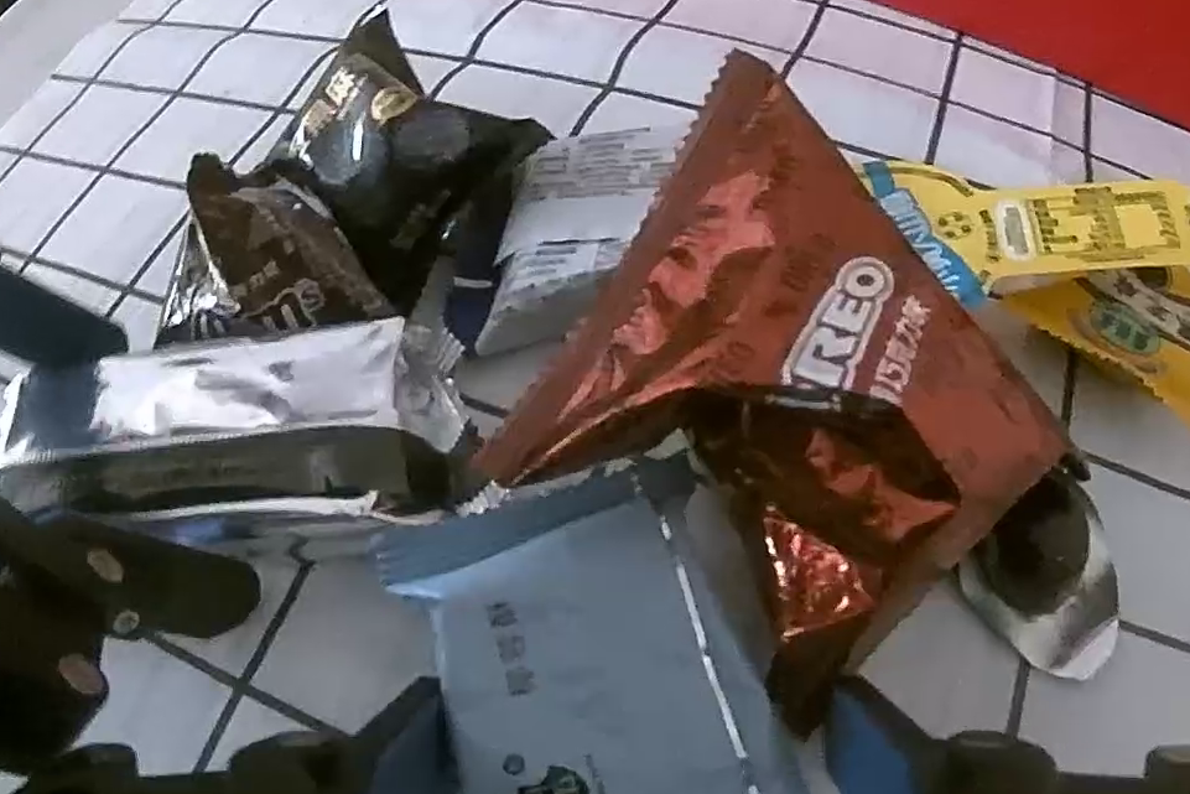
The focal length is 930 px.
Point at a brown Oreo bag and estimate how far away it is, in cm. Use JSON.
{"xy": [790, 336], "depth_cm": 13.1}
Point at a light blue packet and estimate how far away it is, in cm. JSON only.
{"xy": [617, 757], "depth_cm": 12.7}
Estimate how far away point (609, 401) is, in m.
0.139
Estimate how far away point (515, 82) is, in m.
0.247
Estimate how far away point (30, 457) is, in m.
0.162
